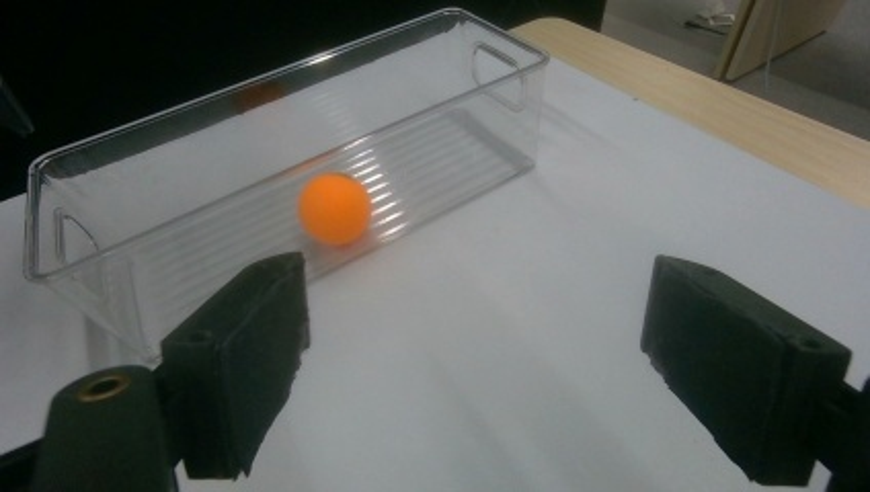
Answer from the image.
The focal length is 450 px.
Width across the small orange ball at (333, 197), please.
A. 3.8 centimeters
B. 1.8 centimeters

A

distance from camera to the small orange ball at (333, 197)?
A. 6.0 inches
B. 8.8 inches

B

